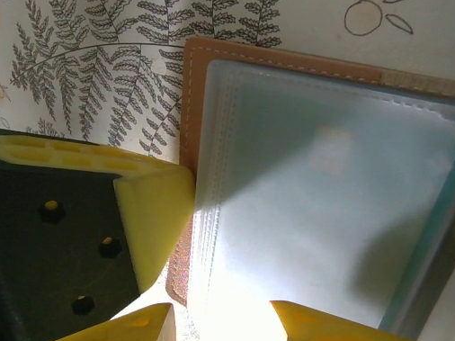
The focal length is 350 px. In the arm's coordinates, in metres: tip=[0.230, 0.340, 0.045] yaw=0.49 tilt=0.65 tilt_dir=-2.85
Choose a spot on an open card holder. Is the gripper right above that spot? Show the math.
Open card holder: pixel (332, 195)
Going straight down, the gripper lands at: (264, 279)
Offset right in the picture ≈ 0.017 m
Offset up in the picture ≈ 0.030 m
Picture right, in the arm's axes = (cos(yaw), sin(yaw)) = (cos(0.49), sin(0.49)) = (0.882, 0.471)
Picture up, in the arm's axes = (-sin(yaw), cos(yaw)) = (-0.471, 0.882)
Move = offset right * picture right + offset up * picture up = 0.017 * (0.882, 0.471) + 0.030 * (-0.471, 0.882) = (0.001, 0.034) m
New position = tip + move = (0.230, 0.340) + (0.001, 0.034) = (0.231, 0.374) m
Length of the move = sqrt(0.001^2 + 0.034^2) = 0.034 m
Lined up (within 0.02 m)? 0.034 >= 0.02, so no
